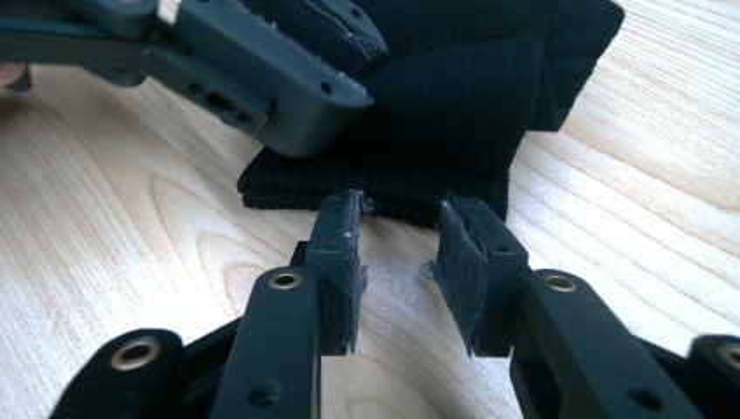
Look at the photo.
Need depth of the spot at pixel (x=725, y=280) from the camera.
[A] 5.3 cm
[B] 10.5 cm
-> B
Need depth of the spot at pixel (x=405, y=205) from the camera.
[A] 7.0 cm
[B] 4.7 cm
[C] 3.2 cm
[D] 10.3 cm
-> D
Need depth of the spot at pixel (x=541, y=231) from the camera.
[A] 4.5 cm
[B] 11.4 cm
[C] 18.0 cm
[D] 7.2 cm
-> B
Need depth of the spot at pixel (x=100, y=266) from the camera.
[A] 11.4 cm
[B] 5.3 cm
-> A
